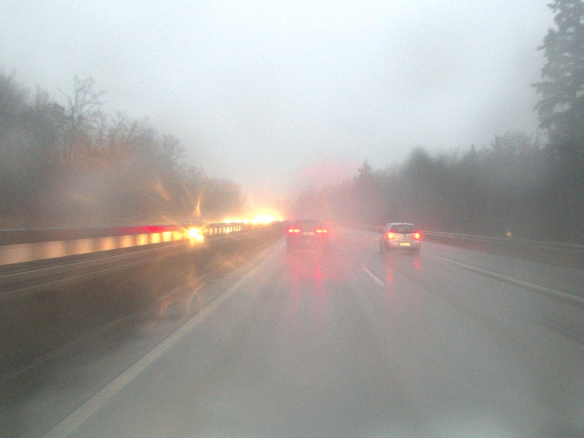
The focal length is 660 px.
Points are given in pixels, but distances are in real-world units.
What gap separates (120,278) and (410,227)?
19.7 metres

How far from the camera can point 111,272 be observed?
11614 millimetres

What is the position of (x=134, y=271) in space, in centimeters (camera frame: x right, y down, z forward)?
(-283, 91, 1215)

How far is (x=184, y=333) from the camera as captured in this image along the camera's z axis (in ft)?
30.3

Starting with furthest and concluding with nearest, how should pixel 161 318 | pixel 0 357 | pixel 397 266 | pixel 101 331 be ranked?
pixel 397 266 > pixel 161 318 > pixel 101 331 > pixel 0 357

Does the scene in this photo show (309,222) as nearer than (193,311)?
No

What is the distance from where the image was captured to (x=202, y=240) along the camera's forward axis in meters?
24.6

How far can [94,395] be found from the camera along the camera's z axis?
5.90 metres

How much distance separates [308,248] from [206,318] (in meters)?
17.0

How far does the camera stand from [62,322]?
7.88m

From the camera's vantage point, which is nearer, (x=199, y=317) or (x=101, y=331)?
(x=101, y=331)

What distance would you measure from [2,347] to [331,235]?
21121 mm

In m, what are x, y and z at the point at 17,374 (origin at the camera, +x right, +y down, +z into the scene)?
(-2.62, 1.42, 6.53)

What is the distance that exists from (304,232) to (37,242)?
59.6ft

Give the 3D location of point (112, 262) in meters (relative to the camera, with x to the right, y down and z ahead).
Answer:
(-3.17, 0.73, 11.96)

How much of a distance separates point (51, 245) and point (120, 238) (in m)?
4.05

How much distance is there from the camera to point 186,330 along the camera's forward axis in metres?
9.37

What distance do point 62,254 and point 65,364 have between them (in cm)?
434

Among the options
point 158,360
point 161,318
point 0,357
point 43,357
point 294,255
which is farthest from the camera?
point 294,255

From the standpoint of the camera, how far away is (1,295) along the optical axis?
26.0 feet

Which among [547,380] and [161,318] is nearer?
[547,380]

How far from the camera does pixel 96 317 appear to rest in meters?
8.80

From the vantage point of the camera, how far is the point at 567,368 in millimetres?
6918
